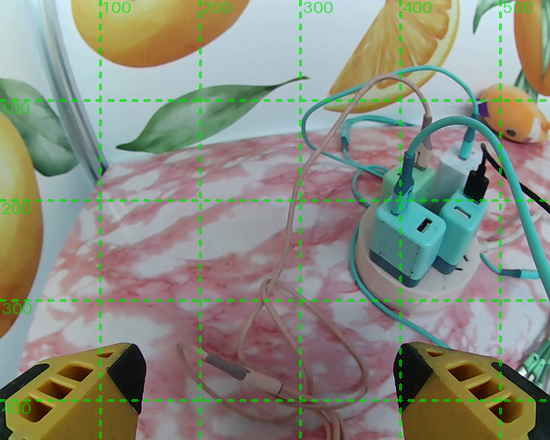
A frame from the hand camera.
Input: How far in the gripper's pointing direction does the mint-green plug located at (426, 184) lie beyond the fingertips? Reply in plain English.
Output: Measured along the approach axis, the fingertips are short of the mint-green plug located at (426, 184) by 98 mm.
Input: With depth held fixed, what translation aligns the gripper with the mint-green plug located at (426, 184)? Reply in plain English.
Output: For the TCP to aim directly at the mint-green plug located at (426, 184), the required in-plane correction is 115 mm right and 27 mm up.
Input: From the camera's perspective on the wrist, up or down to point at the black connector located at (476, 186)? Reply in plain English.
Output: To face the black connector located at (476, 186) head-on, the arm should shift in its camera frame up.
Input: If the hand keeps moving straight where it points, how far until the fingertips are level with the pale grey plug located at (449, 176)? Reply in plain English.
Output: The axial distance from the jaws to the pale grey plug located at (449, 176) is 100 mm.
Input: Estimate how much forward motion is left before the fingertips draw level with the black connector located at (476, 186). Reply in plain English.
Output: Ignoring sideways offset, the black connector located at (476, 186) is ahead of the fingertips along the tool axis by 71 mm.
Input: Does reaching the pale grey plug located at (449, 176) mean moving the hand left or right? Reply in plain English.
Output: To reach the pale grey plug located at (449, 176), the hand has to go right.
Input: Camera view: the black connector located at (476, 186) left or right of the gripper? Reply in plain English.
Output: With respect to the fingers, the black connector located at (476, 186) is located on the right.
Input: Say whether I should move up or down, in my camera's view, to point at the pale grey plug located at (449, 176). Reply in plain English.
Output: Aiming the end effector at the pale grey plug located at (449, 176) requires, in the camera image, a move up.
